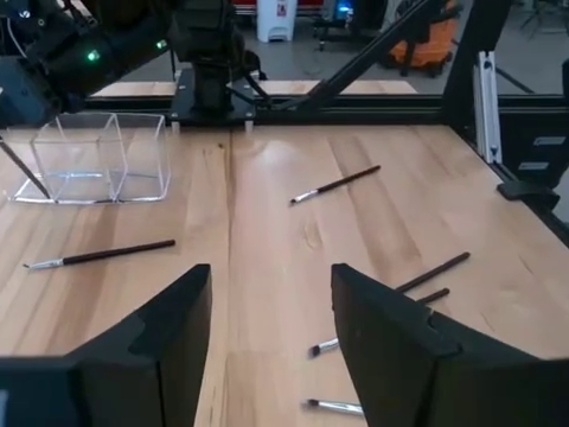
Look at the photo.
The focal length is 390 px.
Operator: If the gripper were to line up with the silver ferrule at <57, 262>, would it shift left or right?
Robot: left
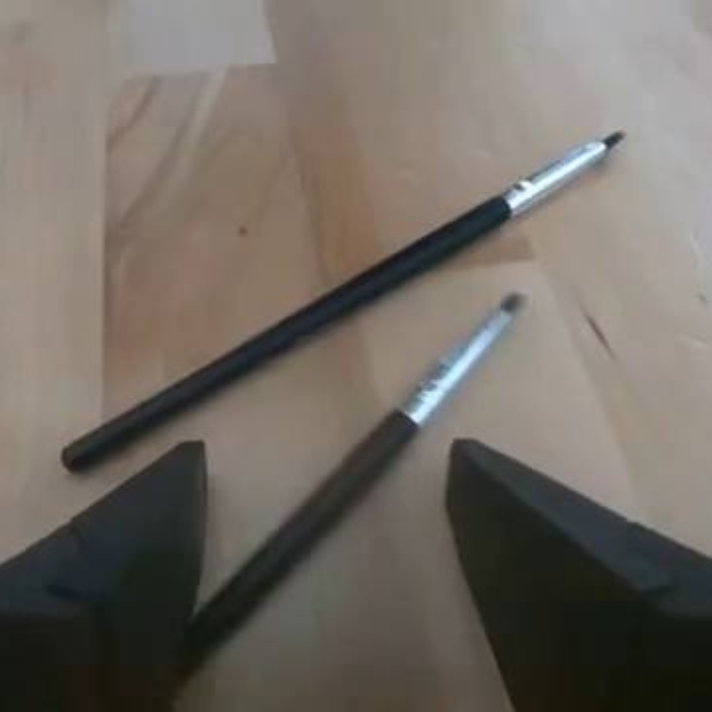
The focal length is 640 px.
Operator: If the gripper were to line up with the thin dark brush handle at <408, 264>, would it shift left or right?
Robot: right
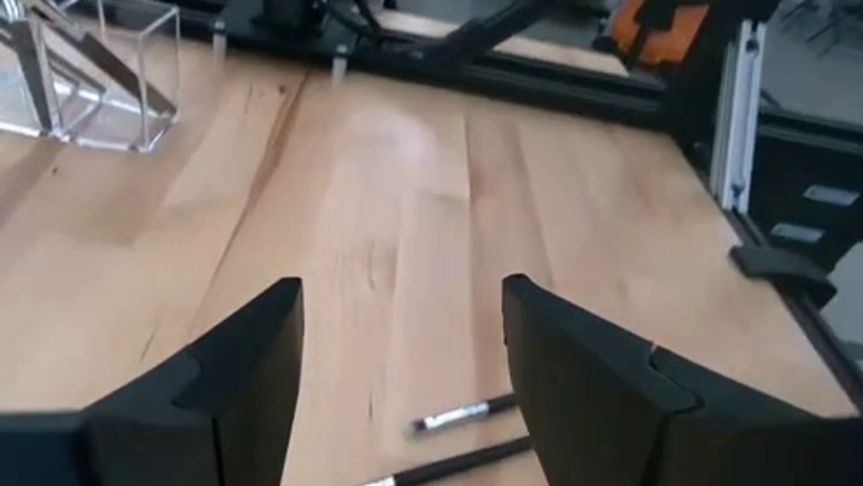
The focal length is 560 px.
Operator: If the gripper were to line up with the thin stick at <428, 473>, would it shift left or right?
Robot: right
